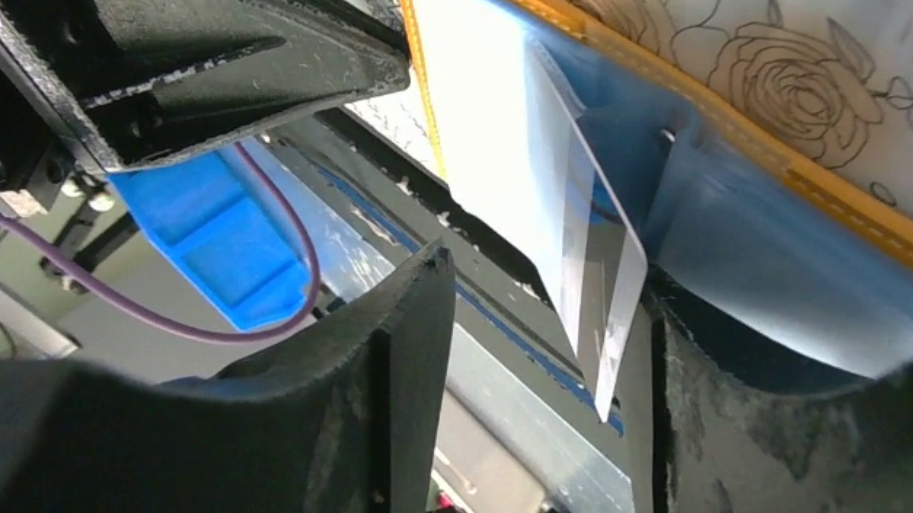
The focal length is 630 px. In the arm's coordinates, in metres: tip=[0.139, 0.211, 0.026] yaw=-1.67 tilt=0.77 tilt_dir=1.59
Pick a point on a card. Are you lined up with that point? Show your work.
Card: pixel (594, 252)
Spot straight below the gripper: (549, 230)
Error right in the picture: about 0.017 m
Error up in the picture: about 0.016 m (measured in the arm's xy plane; from this camera angle, the point appears below the landing spot)
Picture right, in the arm's axes = (cos(yaw), sin(yaw)) = (cos(-1.67), sin(-1.67)) = (-0.099, -0.995)
Picture up, in the arm's axes = (-sin(yaw), cos(yaw)) = (0.995, -0.099)
Move = error right * picture right + error up * picture up = 0.017 * (-0.099, -0.995) + 0.016 * (0.995, -0.099) = (0.014, -0.018) m
Target = tip + move = (0.139, 0.211) + (0.014, -0.018) = (0.153, 0.193) m
Distance to move = sqrt(0.014^2 + (-0.018)^2) = 0.023 m
Lined up (within 0.02 m)? 0.023 >= 0.02, so no
